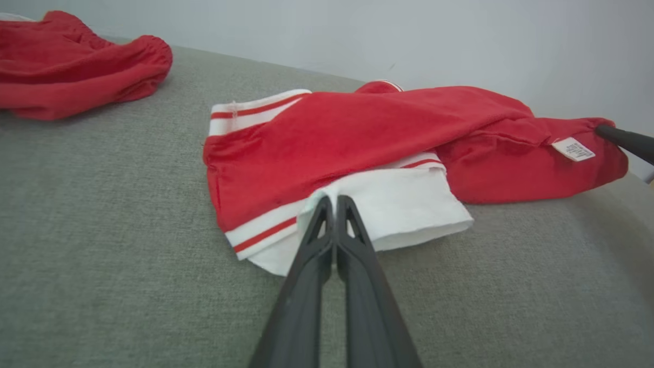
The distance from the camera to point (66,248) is 4.9 inches.
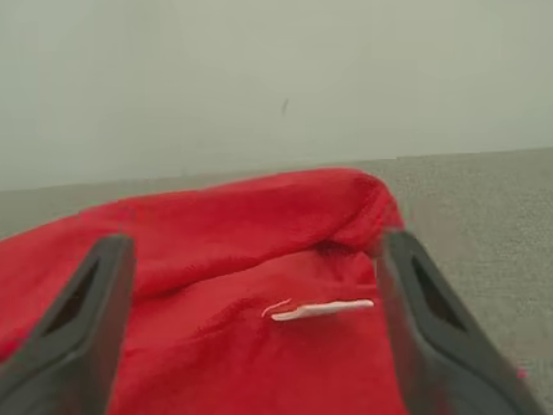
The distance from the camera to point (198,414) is 8.4 inches.
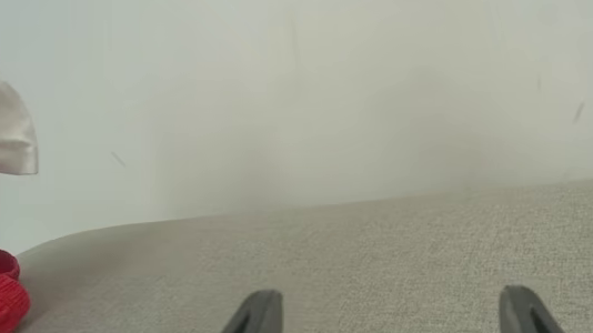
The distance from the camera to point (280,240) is 15.7 inches.
